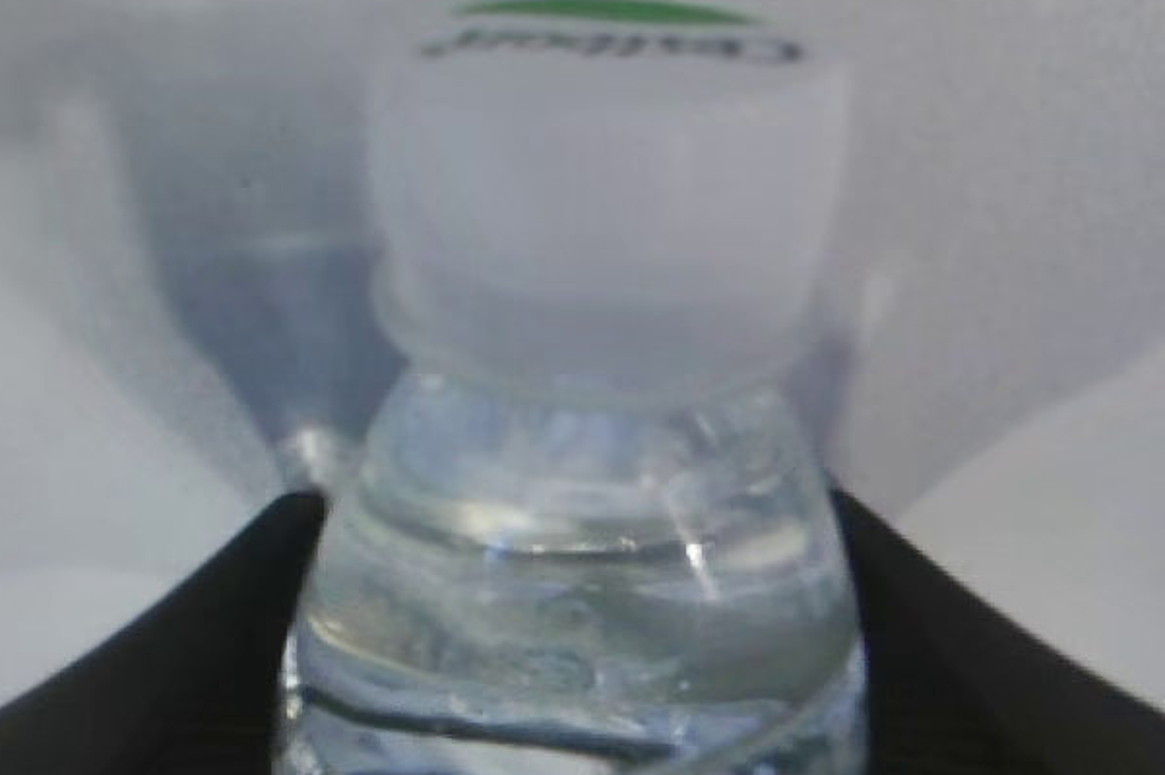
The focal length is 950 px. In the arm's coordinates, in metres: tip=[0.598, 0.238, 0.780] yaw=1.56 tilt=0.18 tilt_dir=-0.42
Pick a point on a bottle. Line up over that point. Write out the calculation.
Bottle: at (572, 318)
Going straight down, the gripper lands at: (565, 533)
Offset right in the image ≈ 0.001 m
Offset up in the image ≈ 0.036 m
Image right, in the arm's axes = (cos(yaw), sin(yaw)) = (cos(1.56), sin(1.56)) = (0.011, 1.000)
Image up, in the arm's axes = (-sin(yaw), cos(yaw)) = (-1.000, 0.011)
Move = offset right × image right + offset up × image up = 0.001 × (0.011, 1.000) + 0.036 × (-1.000, 0.011) = (-0.036, 0.001) m
New position = tip + move = (0.598, 0.238) + (-0.036, 0.001) = (0.562, 0.239) m
Distance to move = √((-0.036)² + 0.001²) = 0.036 m
Lined up to begin with (within 0.02 m)? 0.036 ≥ 0.02, so no
